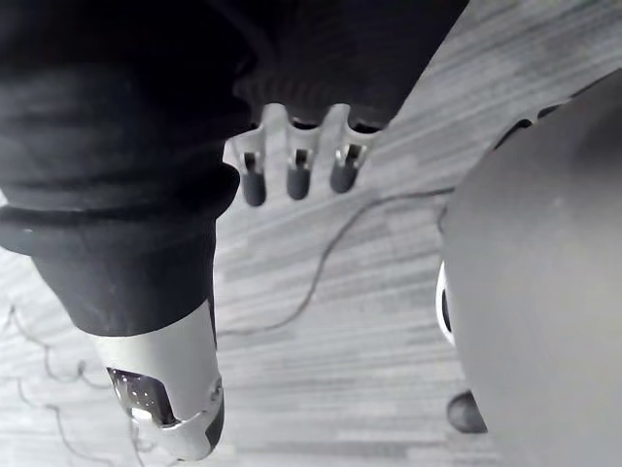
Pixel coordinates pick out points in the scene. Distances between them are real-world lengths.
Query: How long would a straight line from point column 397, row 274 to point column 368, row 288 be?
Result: Approximately 7.0 cm.
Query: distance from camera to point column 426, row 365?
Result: Estimated at 58.1 cm.
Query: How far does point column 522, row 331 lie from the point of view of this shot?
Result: About 10.3 cm.
